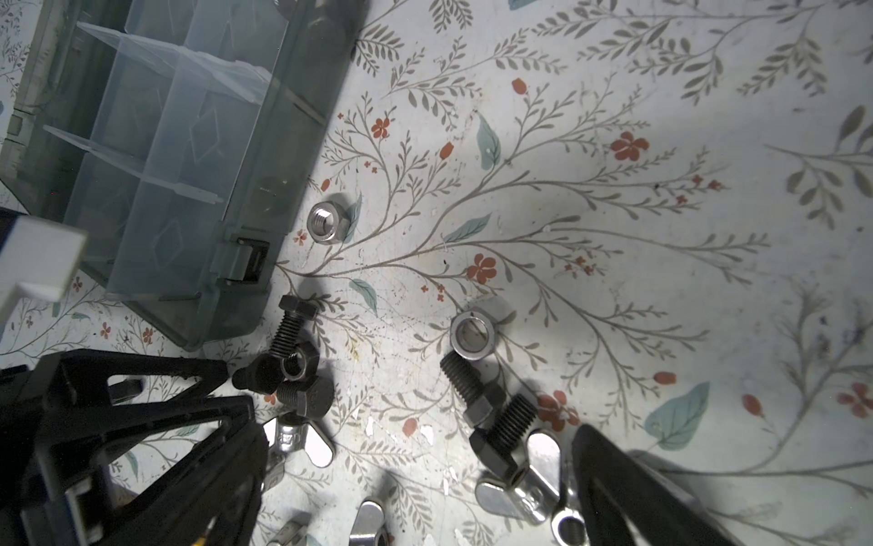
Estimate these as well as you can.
If you spun the picture half a turn, which of the round silver nut at pixel (473, 333) or the silver hex nut at pixel (326, 222) would sit lower in the frame?
A: the round silver nut B: the silver hex nut
B
Would it be a mistake to describe the round silver nut at pixel (473, 333) as being to the right of the silver hex nut at pixel (326, 222) in this photo?
A: yes B: no
B
Seen from the camera, to align the gripper with the silver hex nut at pixel (326, 222), should I move the gripper left or right?
A: right B: left
B
